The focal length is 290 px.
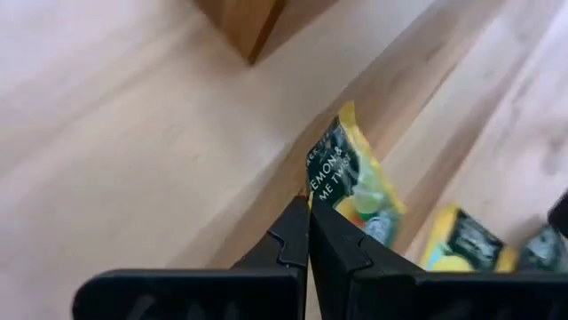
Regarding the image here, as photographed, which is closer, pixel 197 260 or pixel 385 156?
pixel 197 260

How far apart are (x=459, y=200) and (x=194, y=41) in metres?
0.178

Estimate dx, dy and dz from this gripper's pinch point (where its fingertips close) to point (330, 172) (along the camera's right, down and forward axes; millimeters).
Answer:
(10, -14, 20)

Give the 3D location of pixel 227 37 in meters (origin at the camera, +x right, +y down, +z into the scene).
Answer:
(-0.029, -0.061, 0.140)

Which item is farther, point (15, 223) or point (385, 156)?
point (385, 156)

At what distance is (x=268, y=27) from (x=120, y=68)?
0.066m

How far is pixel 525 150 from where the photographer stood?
21.1cm

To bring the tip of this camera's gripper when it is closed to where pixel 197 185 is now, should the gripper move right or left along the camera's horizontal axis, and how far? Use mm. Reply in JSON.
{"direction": "left", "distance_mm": 49}

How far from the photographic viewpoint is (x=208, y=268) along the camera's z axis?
0.398 ft

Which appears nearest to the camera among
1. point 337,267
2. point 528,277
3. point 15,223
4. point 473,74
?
point 528,277

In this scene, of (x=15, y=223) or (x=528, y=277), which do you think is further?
(x=15, y=223)

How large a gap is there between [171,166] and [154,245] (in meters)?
0.033

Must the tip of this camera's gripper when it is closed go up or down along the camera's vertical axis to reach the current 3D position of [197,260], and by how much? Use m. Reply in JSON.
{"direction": "down", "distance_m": 0.022}

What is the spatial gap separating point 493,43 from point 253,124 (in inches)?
8.05

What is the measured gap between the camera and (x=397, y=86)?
6.94 inches

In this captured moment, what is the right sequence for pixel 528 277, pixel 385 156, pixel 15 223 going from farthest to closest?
pixel 385 156, pixel 15 223, pixel 528 277

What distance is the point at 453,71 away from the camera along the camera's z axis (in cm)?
19.7

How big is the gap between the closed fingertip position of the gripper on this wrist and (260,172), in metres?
0.038

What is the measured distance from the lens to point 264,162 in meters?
0.138

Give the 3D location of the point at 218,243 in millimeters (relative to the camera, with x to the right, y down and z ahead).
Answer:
(-29, 35, 125)

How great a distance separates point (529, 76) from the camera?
227 millimetres

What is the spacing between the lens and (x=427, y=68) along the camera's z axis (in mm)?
188

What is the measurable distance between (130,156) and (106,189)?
0.016m

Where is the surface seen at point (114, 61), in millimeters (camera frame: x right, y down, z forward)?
(-73, -43, 122)

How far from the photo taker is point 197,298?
0.034 m

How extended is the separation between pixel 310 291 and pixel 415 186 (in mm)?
87

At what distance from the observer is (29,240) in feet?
0.334
